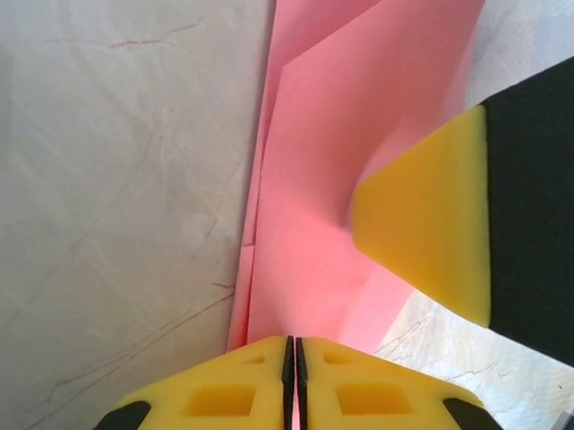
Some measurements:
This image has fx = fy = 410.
For the fingertips to be even with the paper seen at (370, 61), the arm must advance 1.8 inches.
The gripper is lined up with the paper once it moves 0.8 inches right and 2.3 inches up.
